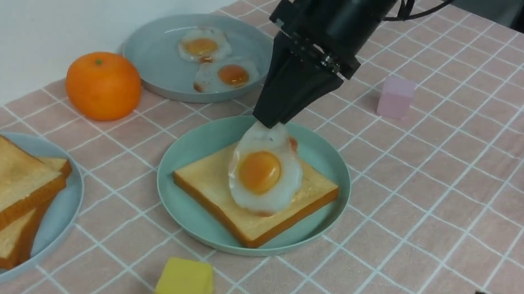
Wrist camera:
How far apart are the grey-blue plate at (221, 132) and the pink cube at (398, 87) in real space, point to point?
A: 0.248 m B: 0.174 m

A: 0.248 m

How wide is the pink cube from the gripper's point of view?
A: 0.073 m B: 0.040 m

B: 0.040 m

